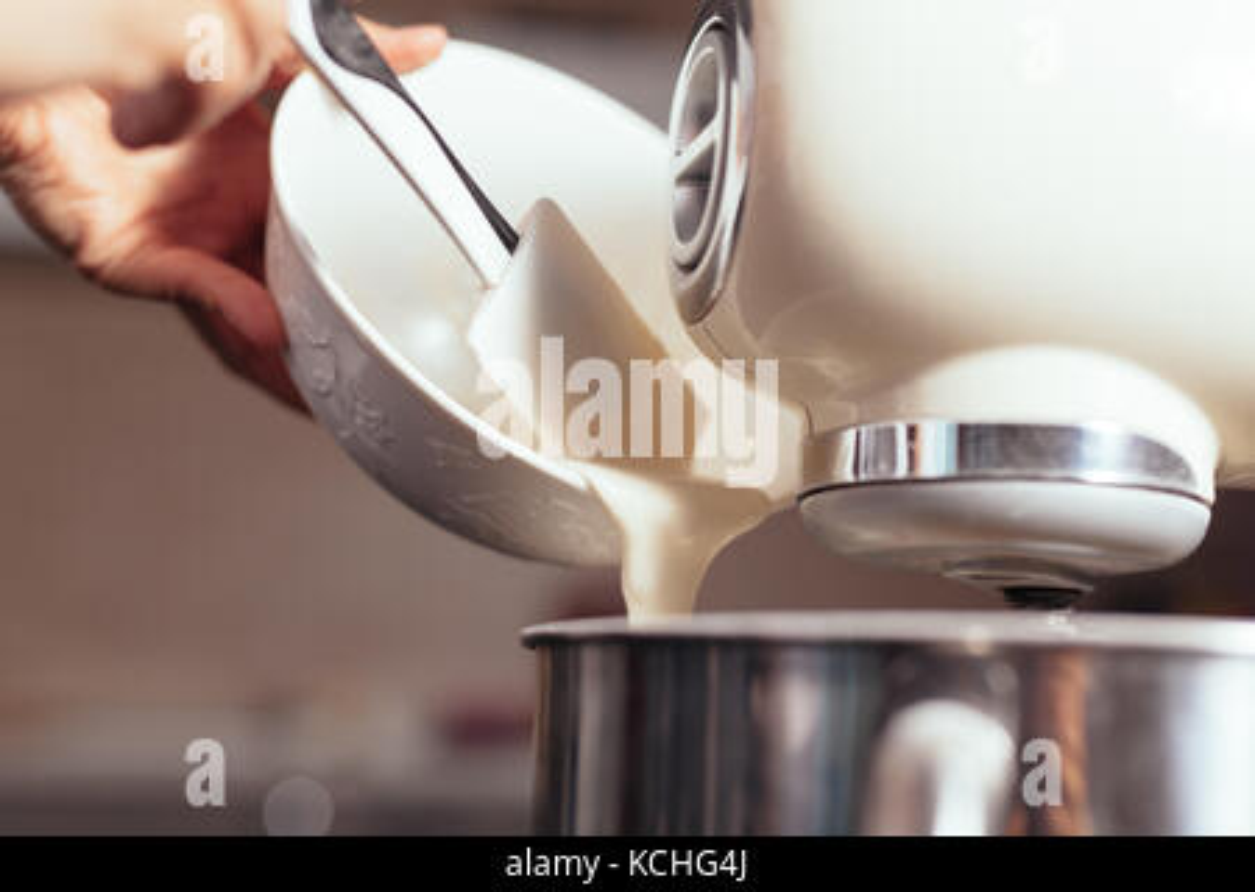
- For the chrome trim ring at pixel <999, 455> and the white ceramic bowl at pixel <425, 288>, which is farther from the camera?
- The white ceramic bowl.
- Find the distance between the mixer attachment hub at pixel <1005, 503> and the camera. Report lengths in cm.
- Approx. 63.4 centimeters.
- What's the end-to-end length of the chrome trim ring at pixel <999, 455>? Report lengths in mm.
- Approx. 101 millimeters.
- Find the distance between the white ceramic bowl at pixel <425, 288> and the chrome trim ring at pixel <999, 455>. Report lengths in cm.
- Approx. 28.9 centimeters.
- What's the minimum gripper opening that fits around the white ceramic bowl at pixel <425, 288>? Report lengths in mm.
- Approx. 160 millimeters.
